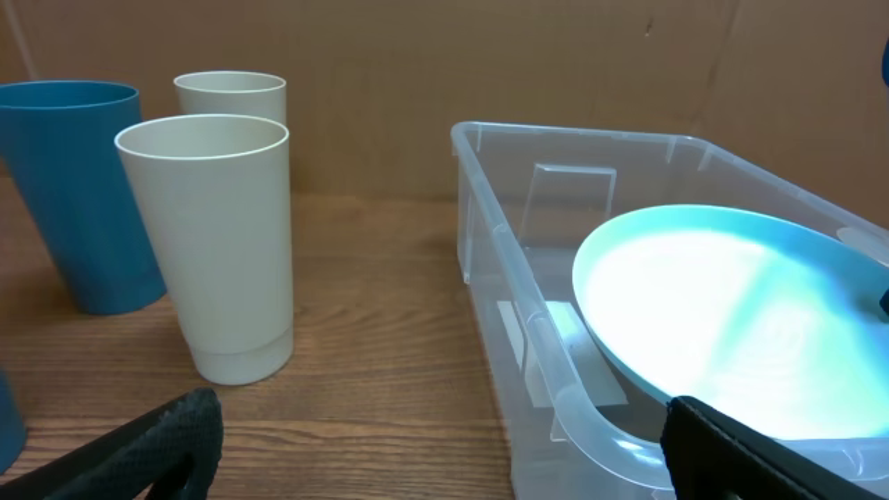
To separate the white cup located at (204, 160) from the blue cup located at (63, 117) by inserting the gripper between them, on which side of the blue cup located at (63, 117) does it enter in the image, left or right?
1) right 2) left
1
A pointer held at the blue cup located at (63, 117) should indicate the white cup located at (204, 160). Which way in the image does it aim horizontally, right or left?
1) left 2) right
2
